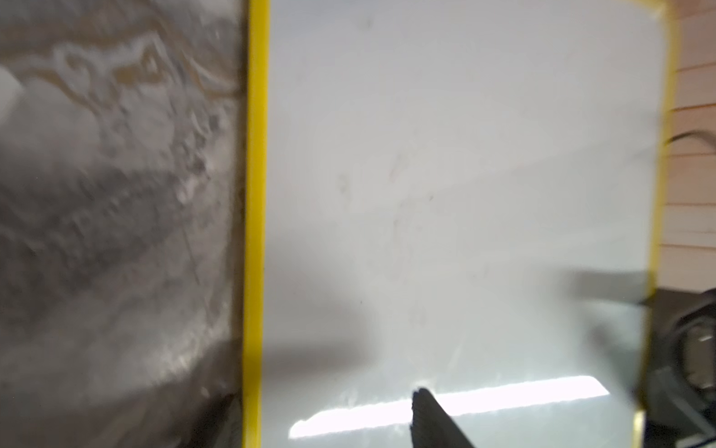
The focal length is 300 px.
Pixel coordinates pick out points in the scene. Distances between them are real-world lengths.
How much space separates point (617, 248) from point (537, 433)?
9.3 cm

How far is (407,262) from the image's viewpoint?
0.376 feet

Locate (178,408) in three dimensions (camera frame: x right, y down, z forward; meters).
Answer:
(-0.047, 0.045, 0.075)

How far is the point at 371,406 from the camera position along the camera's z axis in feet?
0.385

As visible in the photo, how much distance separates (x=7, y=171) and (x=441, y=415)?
10.6 cm

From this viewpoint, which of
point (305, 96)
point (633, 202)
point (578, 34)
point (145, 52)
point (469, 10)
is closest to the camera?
point (145, 52)

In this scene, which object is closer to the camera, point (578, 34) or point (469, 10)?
point (469, 10)

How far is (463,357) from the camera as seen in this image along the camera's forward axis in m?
0.129

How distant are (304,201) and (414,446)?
7.5 centimetres

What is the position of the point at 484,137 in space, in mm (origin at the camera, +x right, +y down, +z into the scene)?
(48, -31, 124)

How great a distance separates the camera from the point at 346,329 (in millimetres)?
108

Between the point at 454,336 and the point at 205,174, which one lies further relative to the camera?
the point at 454,336

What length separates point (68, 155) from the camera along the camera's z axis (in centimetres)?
5.7

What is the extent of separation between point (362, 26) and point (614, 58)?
0.123 metres

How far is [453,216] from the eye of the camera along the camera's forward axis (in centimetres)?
12.1

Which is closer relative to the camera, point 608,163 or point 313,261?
point 313,261

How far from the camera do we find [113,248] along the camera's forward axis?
6.3 cm

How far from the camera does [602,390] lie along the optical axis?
0.171m

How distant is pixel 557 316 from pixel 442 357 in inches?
2.56

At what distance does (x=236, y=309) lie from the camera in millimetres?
87

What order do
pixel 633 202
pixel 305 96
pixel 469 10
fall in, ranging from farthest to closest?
pixel 633 202, pixel 469 10, pixel 305 96

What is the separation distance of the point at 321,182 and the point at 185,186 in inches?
1.54

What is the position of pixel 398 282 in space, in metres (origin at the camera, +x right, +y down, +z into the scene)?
(0.014, 0.020, 0.114)
